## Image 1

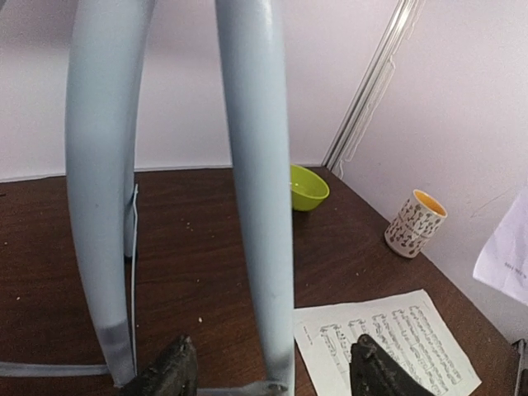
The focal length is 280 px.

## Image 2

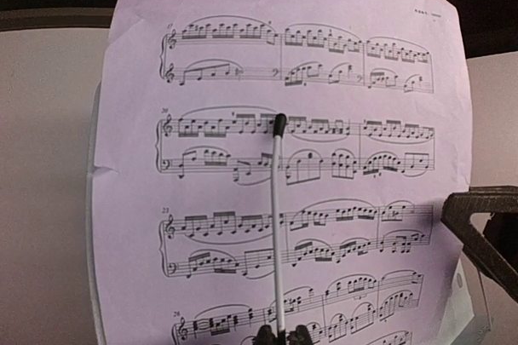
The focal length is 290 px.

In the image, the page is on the right.
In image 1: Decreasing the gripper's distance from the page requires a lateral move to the right.
